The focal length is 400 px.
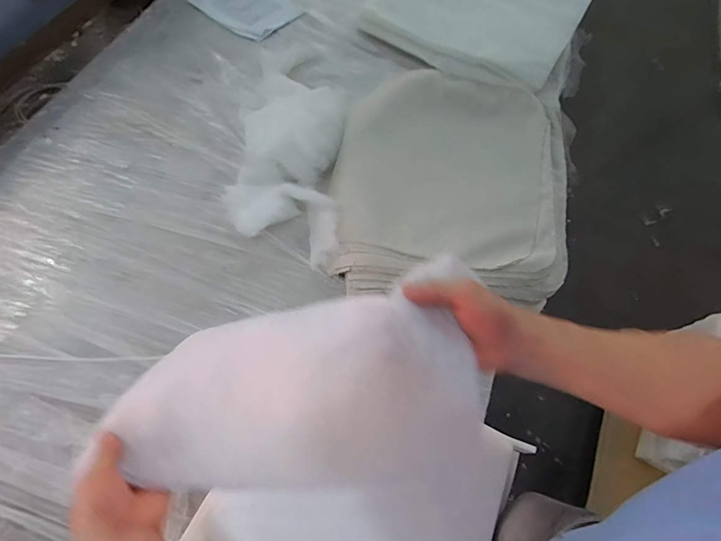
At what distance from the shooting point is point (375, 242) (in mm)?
784

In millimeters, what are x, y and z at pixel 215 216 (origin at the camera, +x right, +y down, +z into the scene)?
(-313, -116, 871)

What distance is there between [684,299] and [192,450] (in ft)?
5.98

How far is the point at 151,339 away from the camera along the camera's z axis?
0.75m

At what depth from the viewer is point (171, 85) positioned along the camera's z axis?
1.04m

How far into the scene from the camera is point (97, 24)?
1924mm

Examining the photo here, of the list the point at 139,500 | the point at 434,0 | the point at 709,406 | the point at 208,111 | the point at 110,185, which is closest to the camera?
the point at 709,406

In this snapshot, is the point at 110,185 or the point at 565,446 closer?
the point at 110,185

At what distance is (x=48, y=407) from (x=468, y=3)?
4.502ft

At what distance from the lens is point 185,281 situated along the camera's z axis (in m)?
0.80

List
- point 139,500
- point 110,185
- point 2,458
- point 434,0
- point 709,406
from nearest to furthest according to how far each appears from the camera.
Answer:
point 709,406
point 139,500
point 2,458
point 110,185
point 434,0

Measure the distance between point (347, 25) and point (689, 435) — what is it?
1189 mm

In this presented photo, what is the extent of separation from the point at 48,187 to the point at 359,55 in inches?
32.62

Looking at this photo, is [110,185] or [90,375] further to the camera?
[110,185]

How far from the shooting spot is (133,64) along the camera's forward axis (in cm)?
106.9

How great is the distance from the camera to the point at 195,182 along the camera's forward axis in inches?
35.86

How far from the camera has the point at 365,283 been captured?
29.91 inches

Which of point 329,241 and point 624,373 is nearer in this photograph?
point 624,373

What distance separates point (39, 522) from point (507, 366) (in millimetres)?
732

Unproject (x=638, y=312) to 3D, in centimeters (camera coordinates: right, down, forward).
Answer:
(108.5, 16.6, 157.4)

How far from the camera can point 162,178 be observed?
913 millimetres

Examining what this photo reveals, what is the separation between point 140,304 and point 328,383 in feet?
1.80

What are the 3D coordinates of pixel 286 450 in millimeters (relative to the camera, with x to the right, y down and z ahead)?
(-76, 185, 416)
